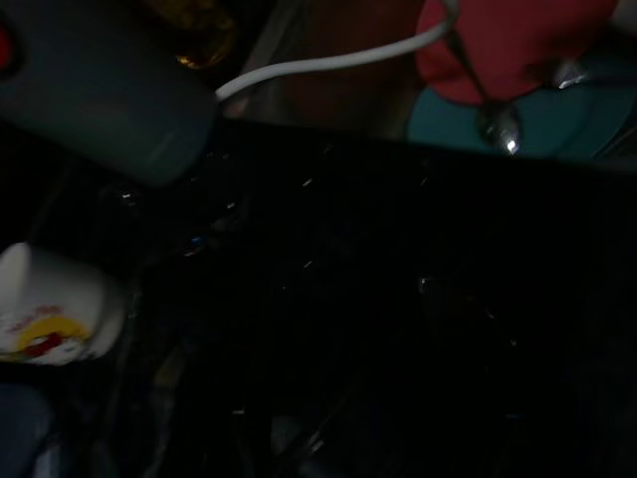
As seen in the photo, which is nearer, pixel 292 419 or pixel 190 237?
pixel 292 419

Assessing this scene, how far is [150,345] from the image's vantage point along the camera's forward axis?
0.985 ft

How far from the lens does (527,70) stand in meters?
0.432

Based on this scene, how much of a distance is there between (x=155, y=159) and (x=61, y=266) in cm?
11.2

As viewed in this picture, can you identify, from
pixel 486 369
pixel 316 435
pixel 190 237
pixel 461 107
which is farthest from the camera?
pixel 461 107

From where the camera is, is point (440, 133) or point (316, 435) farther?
point (440, 133)

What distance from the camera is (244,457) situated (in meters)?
0.063

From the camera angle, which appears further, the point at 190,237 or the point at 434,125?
the point at 434,125

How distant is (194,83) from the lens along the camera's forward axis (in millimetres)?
361

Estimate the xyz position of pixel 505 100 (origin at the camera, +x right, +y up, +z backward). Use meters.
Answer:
(0.200, 0.149, -0.439)

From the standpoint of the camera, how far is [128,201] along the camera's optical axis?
1.291 feet

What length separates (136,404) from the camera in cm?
28.3

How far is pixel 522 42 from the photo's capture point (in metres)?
0.442

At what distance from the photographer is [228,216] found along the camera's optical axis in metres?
0.306

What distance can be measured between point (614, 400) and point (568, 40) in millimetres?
403

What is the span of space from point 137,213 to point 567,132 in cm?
42.4

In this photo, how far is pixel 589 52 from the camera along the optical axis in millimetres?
396

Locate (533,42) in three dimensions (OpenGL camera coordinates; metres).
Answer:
(0.230, 0.210, -0.434)

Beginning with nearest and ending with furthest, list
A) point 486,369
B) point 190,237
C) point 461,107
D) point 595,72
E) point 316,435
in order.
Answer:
point 486,369 < point 316,435 < point 190,237 < point 595,72 < point 461,107

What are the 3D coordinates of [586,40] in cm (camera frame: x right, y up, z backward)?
(26.3, 19.5, -39.9)

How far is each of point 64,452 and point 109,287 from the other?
0.125 metres

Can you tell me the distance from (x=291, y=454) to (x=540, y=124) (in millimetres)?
392

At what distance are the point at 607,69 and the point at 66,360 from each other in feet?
1.768
